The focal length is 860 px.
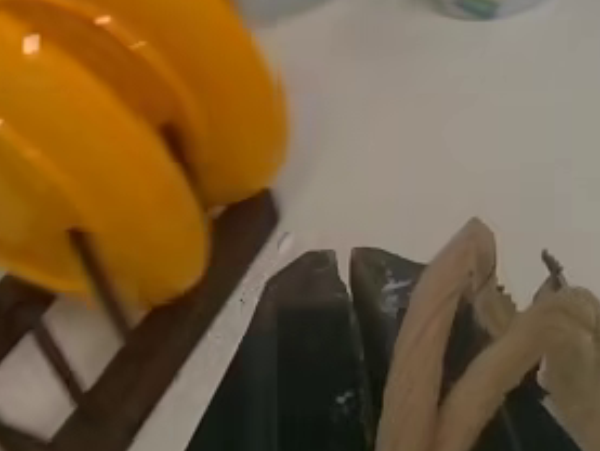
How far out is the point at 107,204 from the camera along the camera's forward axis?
328mm

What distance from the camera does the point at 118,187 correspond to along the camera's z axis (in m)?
0.321

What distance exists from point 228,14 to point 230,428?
1.001ft

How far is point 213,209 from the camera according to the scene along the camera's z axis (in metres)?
0.458

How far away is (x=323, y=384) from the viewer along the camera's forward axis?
6.7 centimetres

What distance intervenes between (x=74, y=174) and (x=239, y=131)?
0.093m

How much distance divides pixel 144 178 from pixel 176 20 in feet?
0.242

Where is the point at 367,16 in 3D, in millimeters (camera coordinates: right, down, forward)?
(49, -153, 623)

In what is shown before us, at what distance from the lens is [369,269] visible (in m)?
0.082

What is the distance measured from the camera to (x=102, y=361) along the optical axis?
1.329ft

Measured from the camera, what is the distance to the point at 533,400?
0.066 meters

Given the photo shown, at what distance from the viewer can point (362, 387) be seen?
67 millimetres

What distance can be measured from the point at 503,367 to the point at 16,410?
371 millimetres

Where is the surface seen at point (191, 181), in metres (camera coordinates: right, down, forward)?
(-0.055, -0.023, 0.431)

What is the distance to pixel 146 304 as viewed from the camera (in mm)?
405

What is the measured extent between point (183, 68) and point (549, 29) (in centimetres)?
29.3

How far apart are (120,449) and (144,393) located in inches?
1.04

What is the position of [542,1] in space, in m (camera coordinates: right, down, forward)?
(0.165, -0.154, 0.583)
